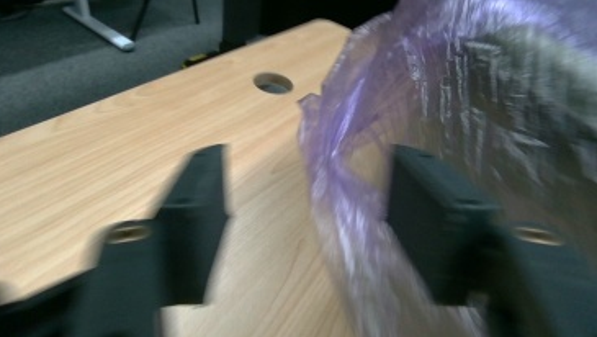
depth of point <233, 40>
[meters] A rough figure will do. Estimated at 1.54 meters.
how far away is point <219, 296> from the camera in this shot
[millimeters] The depth is 229 millimeters.
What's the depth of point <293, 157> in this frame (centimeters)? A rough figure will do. About 34 centimeters from the camera.
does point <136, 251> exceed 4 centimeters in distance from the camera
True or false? true
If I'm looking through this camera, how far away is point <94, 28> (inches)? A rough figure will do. 64 inches or so.
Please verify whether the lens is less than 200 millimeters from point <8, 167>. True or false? false
